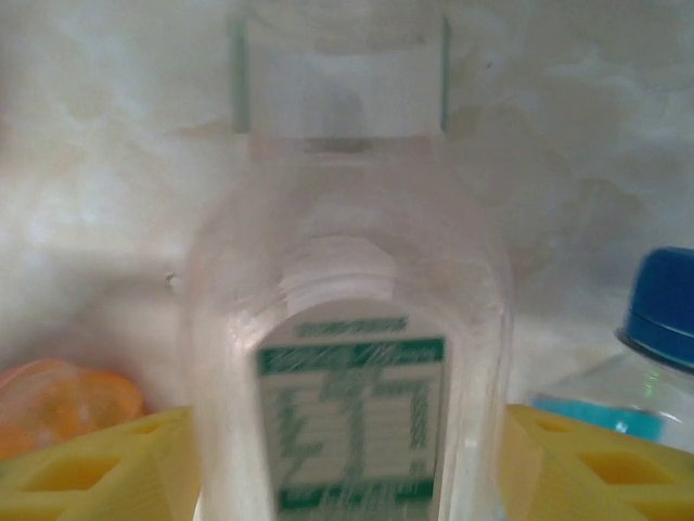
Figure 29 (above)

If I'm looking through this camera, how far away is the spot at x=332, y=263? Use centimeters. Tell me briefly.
I'd estimate 12 centimeters.
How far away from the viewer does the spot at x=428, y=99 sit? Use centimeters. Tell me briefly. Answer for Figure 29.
It's about 11 centimeters away.
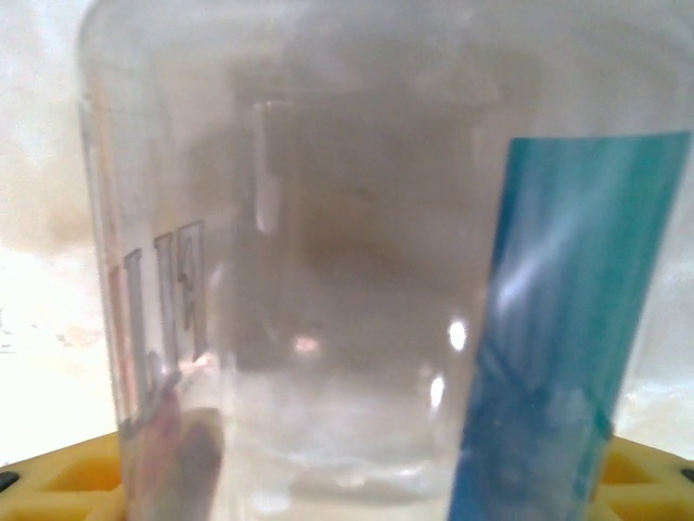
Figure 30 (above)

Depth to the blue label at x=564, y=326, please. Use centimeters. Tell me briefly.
It's about 11 centimeters away.
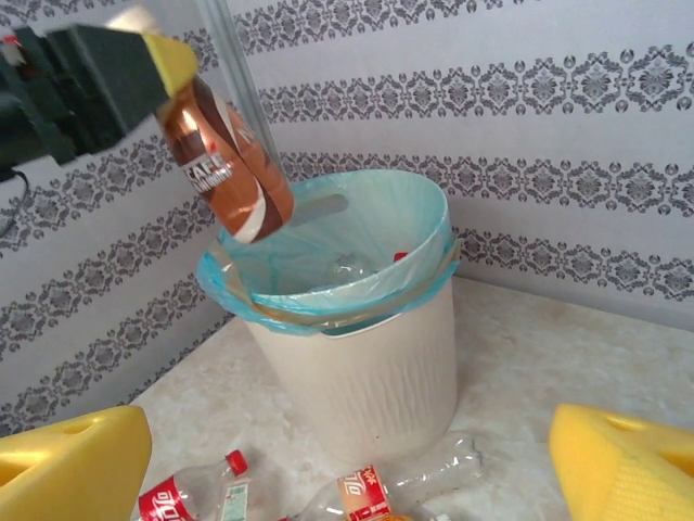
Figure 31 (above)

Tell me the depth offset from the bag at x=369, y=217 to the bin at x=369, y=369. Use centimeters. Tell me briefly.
Approximately -17 centimeters.
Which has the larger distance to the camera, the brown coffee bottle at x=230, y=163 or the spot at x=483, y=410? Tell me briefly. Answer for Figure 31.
The spot at x=483, y=410 is further away.
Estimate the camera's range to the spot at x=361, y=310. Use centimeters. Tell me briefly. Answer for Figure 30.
It's roughly 10 centimeters from the lens.
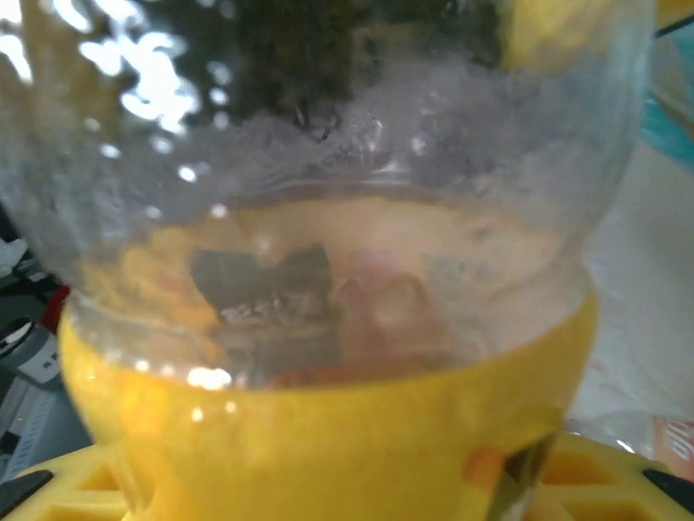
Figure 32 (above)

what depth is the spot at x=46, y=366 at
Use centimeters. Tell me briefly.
Close to 69 centimeters.
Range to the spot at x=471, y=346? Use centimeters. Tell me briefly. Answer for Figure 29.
About 13 centimeters.
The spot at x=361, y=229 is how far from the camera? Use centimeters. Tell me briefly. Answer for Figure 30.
That's 10 centimeters.
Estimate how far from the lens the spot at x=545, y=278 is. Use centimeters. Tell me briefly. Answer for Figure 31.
About 70 centimeters from the camera.
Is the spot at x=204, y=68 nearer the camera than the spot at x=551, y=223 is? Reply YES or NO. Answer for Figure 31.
NO
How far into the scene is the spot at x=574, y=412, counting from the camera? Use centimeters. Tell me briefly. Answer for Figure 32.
41 centimeters.
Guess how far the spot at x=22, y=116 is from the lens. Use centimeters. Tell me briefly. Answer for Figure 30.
Maybe 9 centimeters.
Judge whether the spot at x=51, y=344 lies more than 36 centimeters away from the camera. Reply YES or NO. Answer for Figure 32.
YES
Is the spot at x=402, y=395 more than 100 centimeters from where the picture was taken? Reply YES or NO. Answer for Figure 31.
NO
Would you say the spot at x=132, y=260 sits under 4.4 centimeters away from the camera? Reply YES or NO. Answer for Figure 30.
NO
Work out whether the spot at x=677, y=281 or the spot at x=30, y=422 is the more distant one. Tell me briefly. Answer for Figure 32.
It's the spot at x=30, y=422.
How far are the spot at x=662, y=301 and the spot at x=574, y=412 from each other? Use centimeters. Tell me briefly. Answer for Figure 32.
It comes to 16 centimeters.
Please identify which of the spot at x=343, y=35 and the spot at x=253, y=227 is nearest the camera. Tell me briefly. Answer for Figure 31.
It looks like the spot at x=253, y=227 is nearer.
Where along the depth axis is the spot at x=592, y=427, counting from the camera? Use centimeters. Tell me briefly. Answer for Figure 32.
Approximately 40 centimeters.
